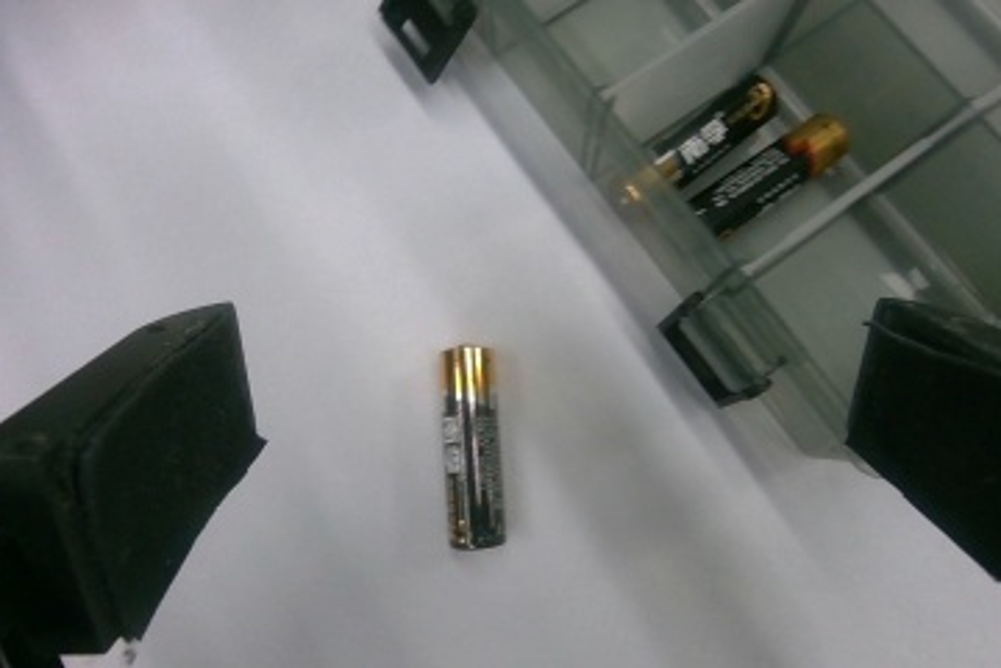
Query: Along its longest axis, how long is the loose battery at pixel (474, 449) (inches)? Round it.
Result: It measures roughly 2 inches.
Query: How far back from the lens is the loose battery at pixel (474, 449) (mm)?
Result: Maybe 146 millimeters.
